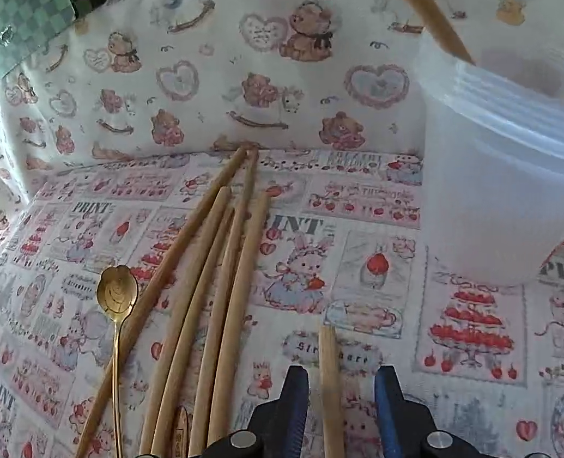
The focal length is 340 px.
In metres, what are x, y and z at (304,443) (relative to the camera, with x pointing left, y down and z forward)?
(-0.006, 0.084, 0.112)

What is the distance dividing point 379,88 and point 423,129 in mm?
39

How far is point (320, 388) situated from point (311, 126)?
159 millimetres

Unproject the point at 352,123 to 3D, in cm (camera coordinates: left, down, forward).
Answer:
(-4.2, -6.8, 20.4)

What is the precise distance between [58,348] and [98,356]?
0.138 feet

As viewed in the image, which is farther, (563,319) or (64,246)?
(64,246)

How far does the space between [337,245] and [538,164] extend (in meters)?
0.110

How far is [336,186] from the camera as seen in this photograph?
20.2 centimetres

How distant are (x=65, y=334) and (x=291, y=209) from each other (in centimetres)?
16.7

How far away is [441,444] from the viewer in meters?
0.058

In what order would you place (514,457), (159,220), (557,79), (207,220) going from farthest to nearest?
(159,220) > (207,220) > (557,79) > (514,457)

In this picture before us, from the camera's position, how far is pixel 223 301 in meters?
0.163

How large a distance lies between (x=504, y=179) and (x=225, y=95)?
17.7 cm

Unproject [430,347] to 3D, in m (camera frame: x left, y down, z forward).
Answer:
(-0.063, 0.050, 0.127)

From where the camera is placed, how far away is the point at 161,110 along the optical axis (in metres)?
0.232

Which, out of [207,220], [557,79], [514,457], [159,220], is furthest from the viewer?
[159,220]

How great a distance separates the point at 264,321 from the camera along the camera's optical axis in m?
0.153

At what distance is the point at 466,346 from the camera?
0.402 feet

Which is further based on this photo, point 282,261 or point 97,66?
point 97,66

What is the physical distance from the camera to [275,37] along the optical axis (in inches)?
6.65

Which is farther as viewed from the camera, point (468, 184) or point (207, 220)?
point (207, 220)

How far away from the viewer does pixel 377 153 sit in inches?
8.47

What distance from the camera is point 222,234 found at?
0.631 ft
